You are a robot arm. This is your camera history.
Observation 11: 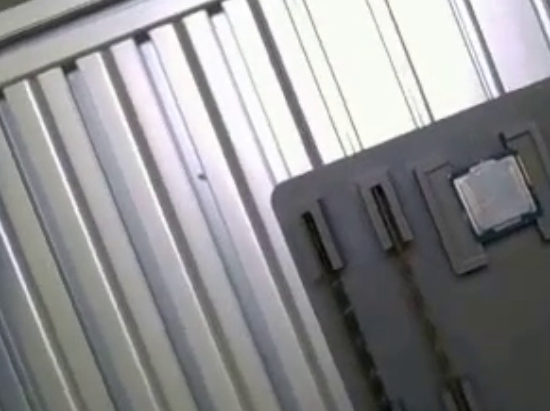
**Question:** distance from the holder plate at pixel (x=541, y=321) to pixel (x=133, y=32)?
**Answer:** 25.4 centimeters

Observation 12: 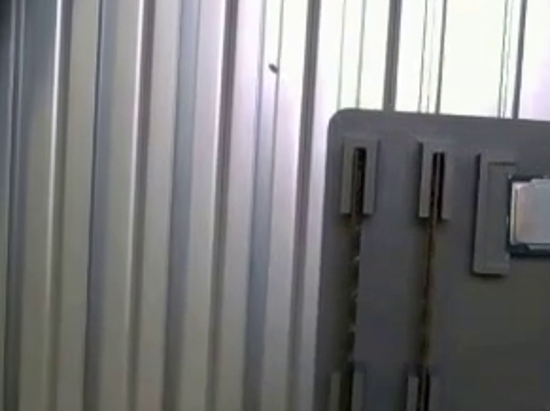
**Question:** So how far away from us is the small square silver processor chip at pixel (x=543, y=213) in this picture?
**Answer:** 33.7 centimeters

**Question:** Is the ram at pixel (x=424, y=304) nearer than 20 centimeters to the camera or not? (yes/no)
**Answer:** No

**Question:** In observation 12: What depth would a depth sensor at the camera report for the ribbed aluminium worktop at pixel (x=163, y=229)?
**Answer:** 37.8 centimeters

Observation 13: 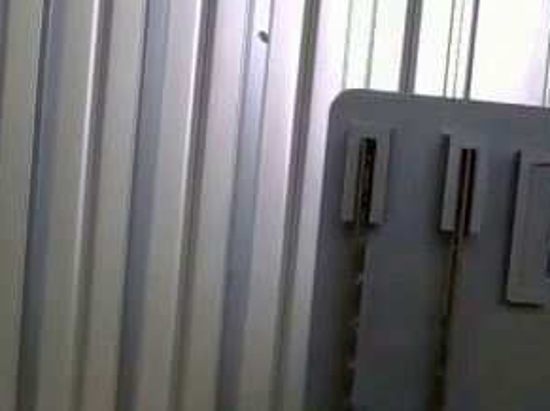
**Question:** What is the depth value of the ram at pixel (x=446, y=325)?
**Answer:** 27.6 centimeters

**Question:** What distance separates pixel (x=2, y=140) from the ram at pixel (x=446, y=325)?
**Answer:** 18.4 centimeters

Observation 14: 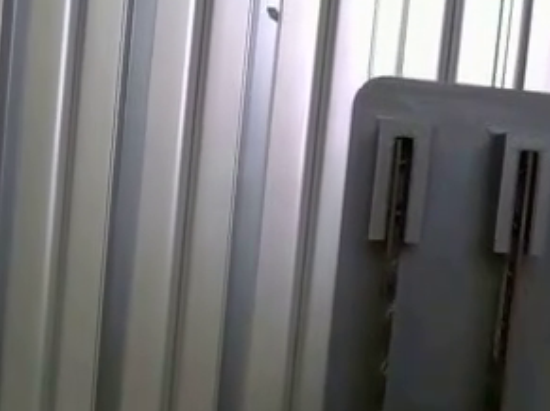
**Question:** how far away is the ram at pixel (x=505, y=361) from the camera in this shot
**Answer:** 22.0 centimeters

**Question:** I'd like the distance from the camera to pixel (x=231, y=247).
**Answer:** 24.2 centimeters

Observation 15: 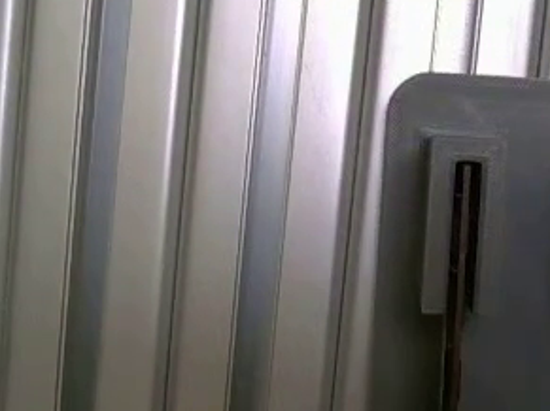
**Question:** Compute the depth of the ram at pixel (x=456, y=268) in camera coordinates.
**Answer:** 15.6 centimeters

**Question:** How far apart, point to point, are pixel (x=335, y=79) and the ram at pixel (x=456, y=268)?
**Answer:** 5.1 centimeters

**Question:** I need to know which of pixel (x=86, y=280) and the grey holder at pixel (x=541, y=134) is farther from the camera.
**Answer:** Pixel (x=86, y=280)

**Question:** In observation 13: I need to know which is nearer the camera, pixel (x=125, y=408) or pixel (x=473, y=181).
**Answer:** Pixel (x=473, y=181)

